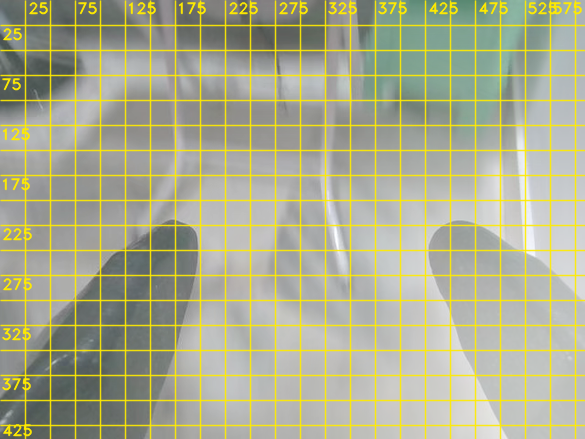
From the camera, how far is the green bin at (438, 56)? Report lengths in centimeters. 84.2cm.
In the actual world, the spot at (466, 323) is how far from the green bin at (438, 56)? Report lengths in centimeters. 90.1cm.
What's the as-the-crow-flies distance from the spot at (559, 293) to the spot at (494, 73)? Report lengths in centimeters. 95.0cm.
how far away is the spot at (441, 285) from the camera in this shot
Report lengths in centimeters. 9.8cm.
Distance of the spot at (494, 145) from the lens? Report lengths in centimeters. 90.0cm.
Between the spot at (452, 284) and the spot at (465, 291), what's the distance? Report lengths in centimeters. 0.6cm.
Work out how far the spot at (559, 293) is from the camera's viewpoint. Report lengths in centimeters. 6.4cm.
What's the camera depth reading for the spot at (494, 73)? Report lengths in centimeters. 84.7cm.
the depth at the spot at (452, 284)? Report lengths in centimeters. 9.1cm.
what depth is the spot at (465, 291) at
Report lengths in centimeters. 8.4cm.
